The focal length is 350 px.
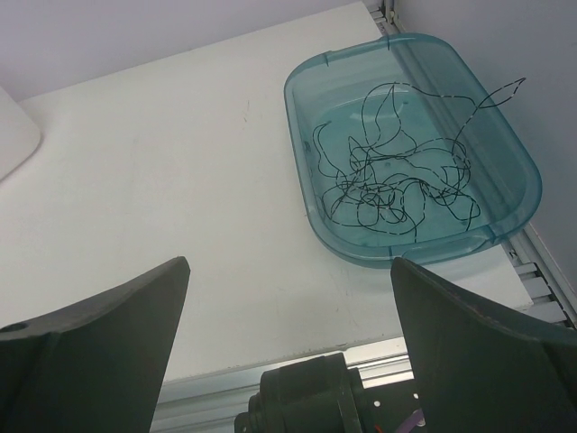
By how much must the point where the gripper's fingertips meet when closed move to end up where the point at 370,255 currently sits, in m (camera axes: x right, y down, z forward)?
(0.084, 0.020, 0.211)

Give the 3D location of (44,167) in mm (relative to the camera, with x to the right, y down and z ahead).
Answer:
(-491, -103, 692)

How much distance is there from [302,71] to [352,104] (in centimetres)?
10.4

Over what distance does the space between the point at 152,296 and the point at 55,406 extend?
0.042m

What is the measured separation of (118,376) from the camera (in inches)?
3.40

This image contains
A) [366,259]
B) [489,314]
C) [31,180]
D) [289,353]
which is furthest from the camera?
[31,180]

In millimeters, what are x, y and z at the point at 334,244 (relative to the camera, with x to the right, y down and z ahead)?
(46, 26, 375)

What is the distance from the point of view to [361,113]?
1.911 feet

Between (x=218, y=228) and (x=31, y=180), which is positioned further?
(x=31, y=180)

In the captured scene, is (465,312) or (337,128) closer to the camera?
(465,312)

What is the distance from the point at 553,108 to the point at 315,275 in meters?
0.328

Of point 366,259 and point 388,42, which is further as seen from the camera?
point 388,42

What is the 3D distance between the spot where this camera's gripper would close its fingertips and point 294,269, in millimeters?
325

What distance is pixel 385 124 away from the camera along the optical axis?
22.01 inches

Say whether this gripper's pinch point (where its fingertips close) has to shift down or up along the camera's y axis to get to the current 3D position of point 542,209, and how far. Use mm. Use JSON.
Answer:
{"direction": "up", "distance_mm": 29}

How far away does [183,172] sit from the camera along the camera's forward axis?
604 mm

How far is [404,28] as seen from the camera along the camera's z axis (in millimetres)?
752

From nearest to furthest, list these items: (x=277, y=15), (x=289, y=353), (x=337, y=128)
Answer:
(x=289, y=353), (x=337, y=128), (x=277, y=15)

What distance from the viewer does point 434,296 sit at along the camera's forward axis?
10.1cm

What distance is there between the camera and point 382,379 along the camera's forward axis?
360mm

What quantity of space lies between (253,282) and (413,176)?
0.266 meters

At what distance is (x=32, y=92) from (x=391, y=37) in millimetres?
838

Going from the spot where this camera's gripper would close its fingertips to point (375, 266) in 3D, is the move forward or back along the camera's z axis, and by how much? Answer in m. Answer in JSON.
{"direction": "forward", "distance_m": 0.222}

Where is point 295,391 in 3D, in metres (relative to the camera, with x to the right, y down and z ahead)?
(0.003, 0.122, 0.247)

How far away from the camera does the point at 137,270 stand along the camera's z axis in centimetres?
52.0

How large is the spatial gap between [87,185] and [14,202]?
15.0cm

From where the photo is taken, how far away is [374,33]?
715 millimetres
